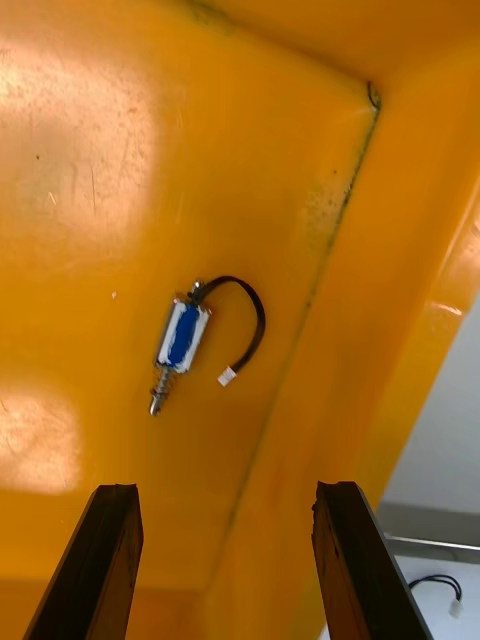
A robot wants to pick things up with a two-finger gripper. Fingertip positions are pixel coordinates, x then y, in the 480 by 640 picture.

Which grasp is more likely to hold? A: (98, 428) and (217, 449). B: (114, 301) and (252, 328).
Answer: B

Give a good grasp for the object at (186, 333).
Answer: [[129, 333], [211, 362]]

